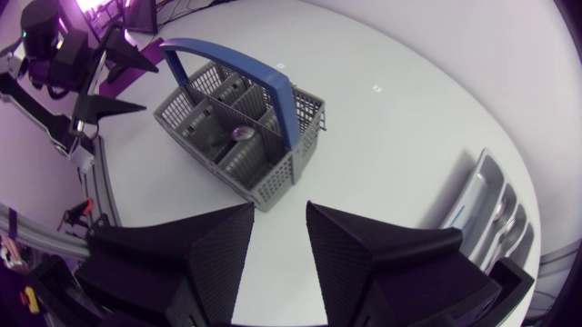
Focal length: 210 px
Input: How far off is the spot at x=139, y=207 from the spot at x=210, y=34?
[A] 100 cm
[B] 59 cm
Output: B
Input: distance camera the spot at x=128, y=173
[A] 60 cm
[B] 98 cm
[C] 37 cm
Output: C
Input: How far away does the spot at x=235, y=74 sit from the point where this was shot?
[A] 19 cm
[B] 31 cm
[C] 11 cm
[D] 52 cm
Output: B
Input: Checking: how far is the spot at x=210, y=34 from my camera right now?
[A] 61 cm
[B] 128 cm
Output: A
